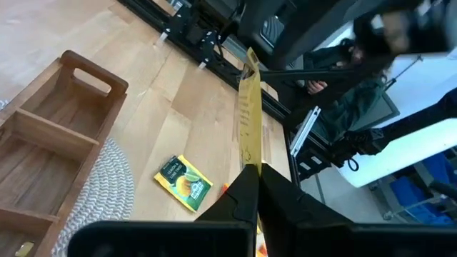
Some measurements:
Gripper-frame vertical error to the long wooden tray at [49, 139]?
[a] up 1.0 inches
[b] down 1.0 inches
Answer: [b]
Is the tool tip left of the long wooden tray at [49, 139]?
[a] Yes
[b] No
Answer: [b]
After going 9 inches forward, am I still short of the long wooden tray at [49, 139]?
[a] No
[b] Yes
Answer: [a]
